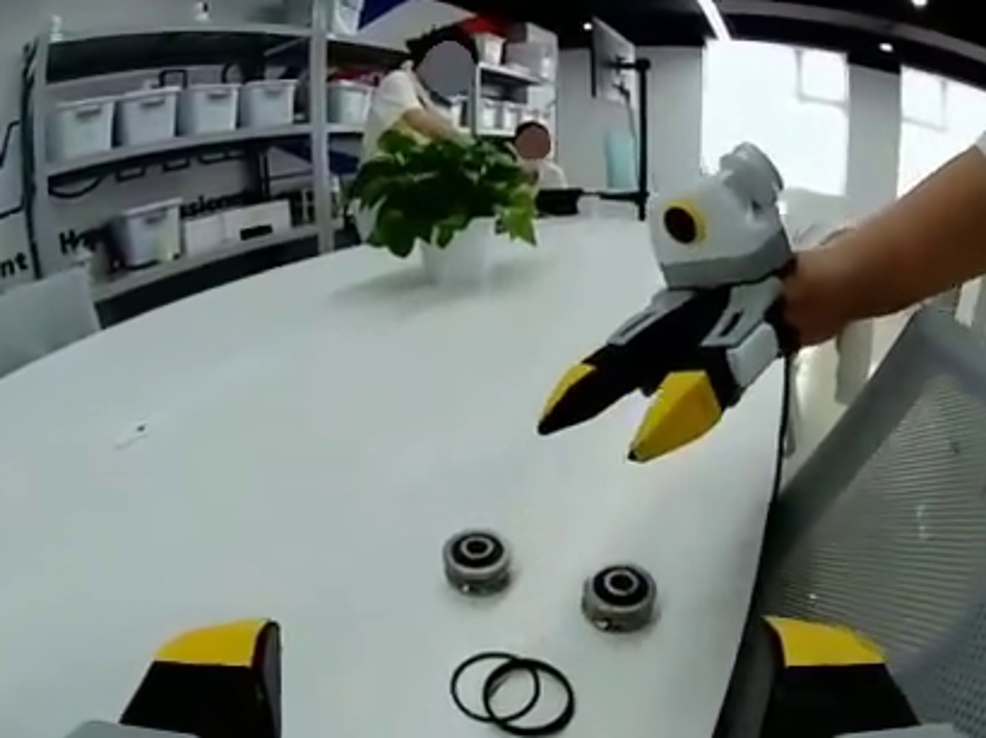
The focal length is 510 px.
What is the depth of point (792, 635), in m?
0.089
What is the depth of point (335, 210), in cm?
254.5
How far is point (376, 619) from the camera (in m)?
0.265
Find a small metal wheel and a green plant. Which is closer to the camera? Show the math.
Small metal wheel: pixel (477, 556), depth ≈ 28.9 cm
Green plant: pixel (429, 188), depth ≈ 83.4 cm
Compare the depths: 28.9 < 83.4
Answer: small metal wheel
